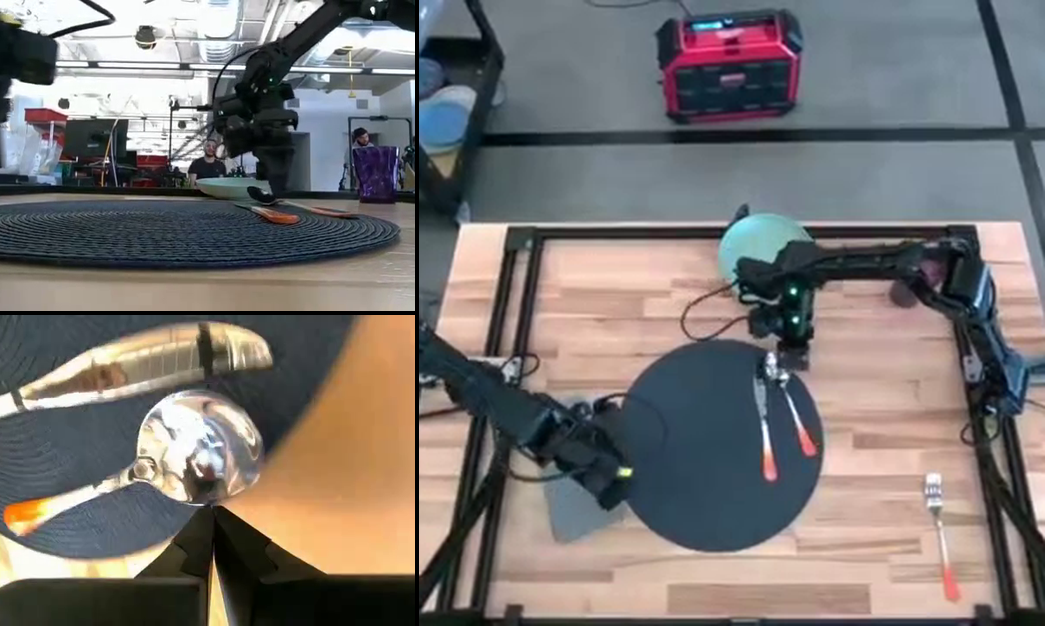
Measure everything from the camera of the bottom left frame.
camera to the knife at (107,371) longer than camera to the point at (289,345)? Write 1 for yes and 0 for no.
1
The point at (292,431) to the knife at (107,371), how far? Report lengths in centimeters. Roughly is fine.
About 8 cm.
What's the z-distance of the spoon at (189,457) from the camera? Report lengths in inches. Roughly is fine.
About 4 in.
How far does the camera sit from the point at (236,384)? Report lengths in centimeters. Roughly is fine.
About 10 cm.
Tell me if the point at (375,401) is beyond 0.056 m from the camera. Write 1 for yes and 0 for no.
1
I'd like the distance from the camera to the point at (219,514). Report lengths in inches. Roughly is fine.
About 4 in.
